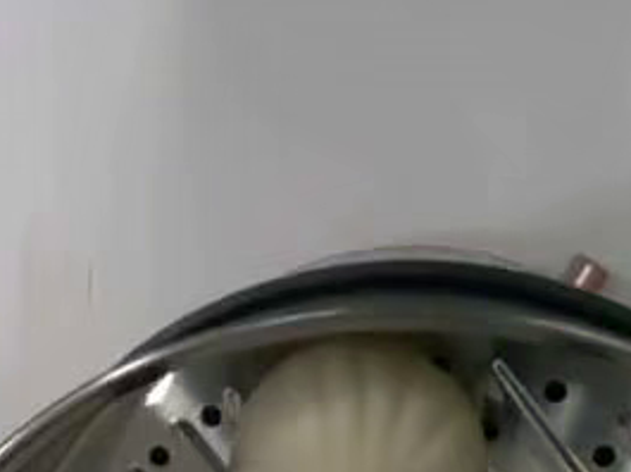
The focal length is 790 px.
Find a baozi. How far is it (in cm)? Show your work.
Position in the image: (358, 454)
Edges: (236, 452), (486, 452)
Size in the image = 486 - 236 = 250 px
True size: about 7.6 cm
Depth = focal length * true size / size in the image = 790 * 7.6 / 250 = 24.0 cm
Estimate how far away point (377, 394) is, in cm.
22.0
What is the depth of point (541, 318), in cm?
16.6
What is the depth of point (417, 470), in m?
0.233
